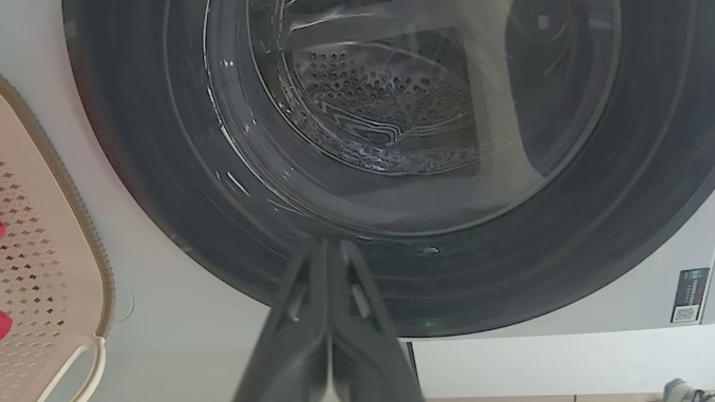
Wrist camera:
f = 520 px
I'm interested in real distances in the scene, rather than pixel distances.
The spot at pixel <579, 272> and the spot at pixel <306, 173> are 8.7 inches apart.
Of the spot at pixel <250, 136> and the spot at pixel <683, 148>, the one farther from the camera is the spot at pixel <250, 136>.
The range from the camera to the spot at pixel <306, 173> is 17.0 inches.
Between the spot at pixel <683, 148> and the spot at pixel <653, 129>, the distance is 0.8 inches.
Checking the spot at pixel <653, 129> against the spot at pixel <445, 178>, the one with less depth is the spot at pixel <653, 129>.
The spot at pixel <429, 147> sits 16.8 inches from the camera.
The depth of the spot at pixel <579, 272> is 15.9 inches.
